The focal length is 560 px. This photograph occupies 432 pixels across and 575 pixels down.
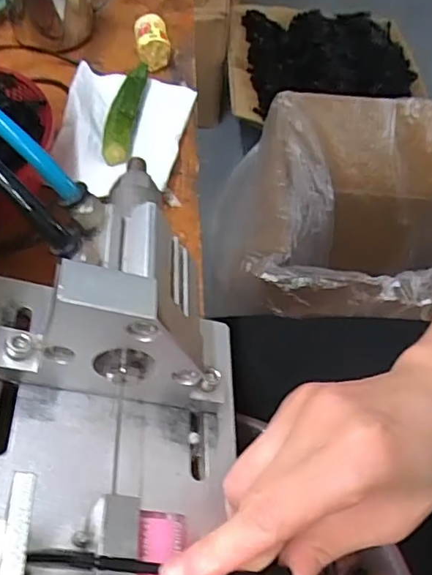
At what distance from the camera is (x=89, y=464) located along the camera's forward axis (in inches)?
9.10

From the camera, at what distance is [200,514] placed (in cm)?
23.4

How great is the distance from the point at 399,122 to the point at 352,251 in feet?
0.768

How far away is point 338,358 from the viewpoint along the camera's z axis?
0.503 m

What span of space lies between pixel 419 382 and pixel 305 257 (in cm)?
66.3

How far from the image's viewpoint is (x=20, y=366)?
0.772 feet

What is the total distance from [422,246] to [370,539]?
949 mm

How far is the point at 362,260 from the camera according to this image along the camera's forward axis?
108.3 centimetres

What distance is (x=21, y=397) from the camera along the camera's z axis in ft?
0.780

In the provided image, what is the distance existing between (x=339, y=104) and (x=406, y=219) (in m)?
0.249

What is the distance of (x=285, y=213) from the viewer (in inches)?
30.43

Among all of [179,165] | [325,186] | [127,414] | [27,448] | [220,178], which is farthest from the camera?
[220,178]

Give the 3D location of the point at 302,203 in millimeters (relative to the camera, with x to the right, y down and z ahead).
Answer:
(125, -121, 840)

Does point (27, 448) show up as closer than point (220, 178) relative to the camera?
Yes

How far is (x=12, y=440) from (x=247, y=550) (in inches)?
4.31

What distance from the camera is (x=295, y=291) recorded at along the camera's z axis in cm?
69.8

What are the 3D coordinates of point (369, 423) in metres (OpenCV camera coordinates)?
(0.051, 0.045, 0.185)

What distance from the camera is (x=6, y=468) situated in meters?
0.216

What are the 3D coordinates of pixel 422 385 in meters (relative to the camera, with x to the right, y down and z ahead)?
(0.080, 0.039, 0.222)

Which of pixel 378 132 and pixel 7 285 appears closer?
pixel 7 285

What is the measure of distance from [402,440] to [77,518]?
12.9 cm

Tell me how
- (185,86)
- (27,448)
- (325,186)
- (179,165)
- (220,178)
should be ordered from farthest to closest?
(220,178), (325,186), (185,86), (179,165), (27,448)

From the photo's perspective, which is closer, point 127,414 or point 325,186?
point 127,414
